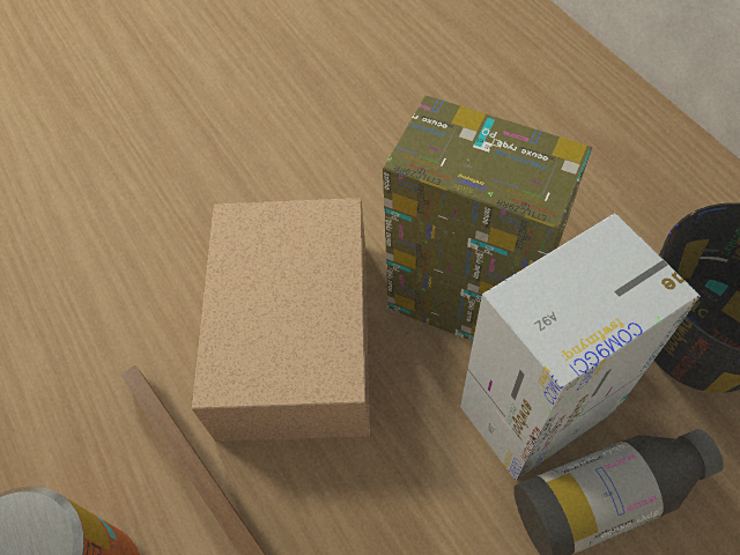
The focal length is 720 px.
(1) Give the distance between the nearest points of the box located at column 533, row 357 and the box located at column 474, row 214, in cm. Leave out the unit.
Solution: 0.7
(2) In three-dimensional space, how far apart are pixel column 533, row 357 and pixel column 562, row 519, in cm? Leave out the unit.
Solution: 13.4
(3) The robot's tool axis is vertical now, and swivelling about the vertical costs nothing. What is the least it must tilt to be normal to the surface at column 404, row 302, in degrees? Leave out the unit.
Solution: 90
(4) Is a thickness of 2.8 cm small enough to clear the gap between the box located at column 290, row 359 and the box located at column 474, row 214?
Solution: no
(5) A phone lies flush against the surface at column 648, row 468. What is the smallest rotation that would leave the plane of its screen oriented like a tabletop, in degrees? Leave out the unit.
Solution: 1
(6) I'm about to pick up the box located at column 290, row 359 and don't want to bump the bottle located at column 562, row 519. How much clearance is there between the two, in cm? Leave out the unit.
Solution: 10.5
